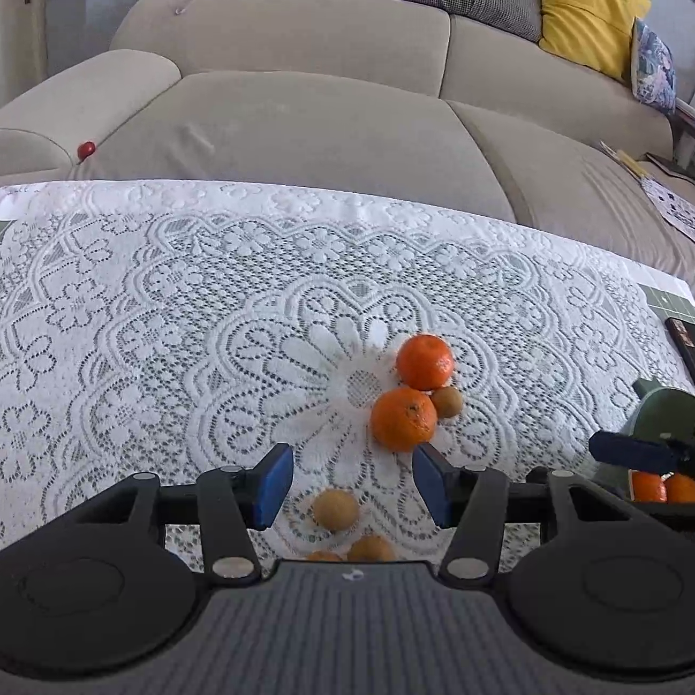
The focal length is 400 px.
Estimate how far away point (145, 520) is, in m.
0.071
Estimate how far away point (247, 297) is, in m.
0.339
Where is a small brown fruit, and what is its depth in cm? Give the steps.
Position in the image: (336, 507)
Opposite edges: (312, 510), (359, 510)
Apparent size = 359 - 312 = 47 px
Actual size ≈ 2.8 cm
Distance from the camera = focal length · actual size / apparent size = 400 · 2.8 / 47 = 23.8 cm
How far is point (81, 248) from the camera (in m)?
0.345
